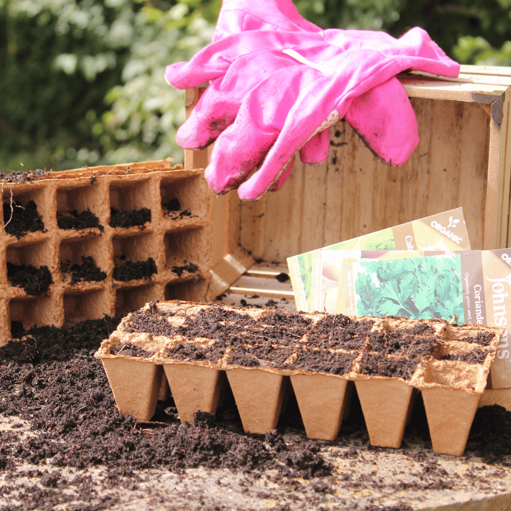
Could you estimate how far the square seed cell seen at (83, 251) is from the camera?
about 35.4in
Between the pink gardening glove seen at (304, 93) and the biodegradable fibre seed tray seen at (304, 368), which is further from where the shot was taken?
the pink gardening glove
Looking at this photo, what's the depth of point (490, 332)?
about 29.4in
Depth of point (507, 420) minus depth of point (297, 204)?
about -13.5in
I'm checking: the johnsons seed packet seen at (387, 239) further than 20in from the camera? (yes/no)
yes
